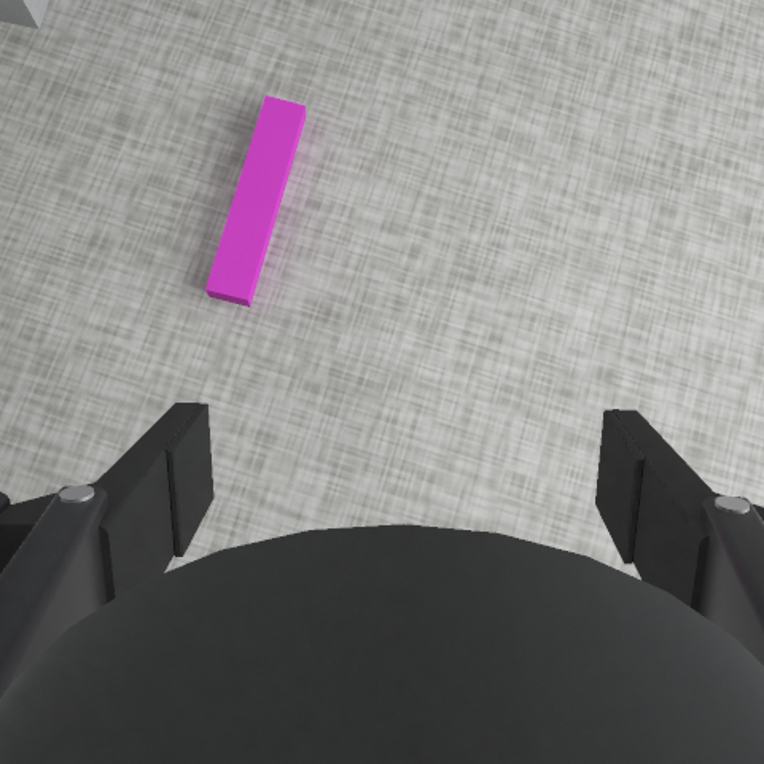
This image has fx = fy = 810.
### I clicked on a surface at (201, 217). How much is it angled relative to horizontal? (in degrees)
~0°

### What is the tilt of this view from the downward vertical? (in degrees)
~13°

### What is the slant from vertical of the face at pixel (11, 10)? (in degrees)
~0°

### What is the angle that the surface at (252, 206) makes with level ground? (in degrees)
~0°

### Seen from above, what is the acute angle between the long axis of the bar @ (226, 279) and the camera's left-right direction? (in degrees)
~76°

